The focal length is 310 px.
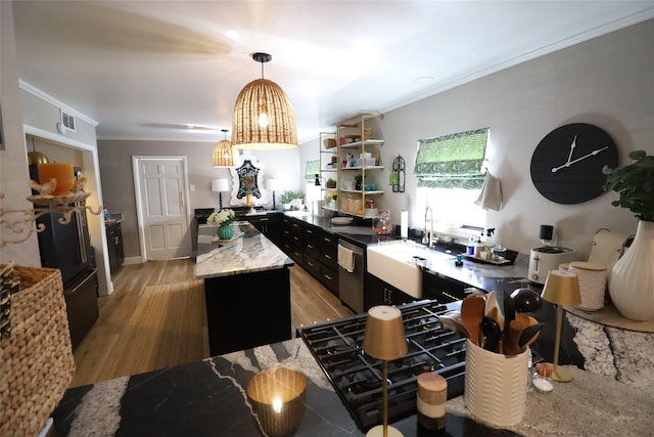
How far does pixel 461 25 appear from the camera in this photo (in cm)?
177

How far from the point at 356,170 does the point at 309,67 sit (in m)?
2.26

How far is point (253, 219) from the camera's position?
6.11m

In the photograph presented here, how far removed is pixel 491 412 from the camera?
2.71ft

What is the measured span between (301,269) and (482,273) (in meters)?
3.48

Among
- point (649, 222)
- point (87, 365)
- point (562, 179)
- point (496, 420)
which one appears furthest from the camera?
point (87, 365)

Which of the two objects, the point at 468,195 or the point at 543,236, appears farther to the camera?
the point at 468,195

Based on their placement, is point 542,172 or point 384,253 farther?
point 384,253

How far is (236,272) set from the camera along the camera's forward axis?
232cm

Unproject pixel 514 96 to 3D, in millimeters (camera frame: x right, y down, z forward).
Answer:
(1415, -918, 2346)

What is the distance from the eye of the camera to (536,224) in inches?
89.3

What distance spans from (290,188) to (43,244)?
185 inches

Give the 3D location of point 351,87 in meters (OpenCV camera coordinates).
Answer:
(0.22, -1.21, 2.88)

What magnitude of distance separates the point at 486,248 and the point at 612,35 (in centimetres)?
149

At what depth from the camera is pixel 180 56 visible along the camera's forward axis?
2.14 metres

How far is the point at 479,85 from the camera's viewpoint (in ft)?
8.59

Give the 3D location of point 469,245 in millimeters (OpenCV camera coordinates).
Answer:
(1181, 220, 2574)

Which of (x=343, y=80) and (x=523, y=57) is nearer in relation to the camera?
(x=523, y=57)

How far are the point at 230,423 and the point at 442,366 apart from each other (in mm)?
695

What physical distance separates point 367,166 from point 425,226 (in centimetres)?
116

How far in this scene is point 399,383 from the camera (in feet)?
3.17

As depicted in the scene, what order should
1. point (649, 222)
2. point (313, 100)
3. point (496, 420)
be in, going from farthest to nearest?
point (313, 100)
point (649, 222)
point (496, 420)

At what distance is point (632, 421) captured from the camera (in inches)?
32.6
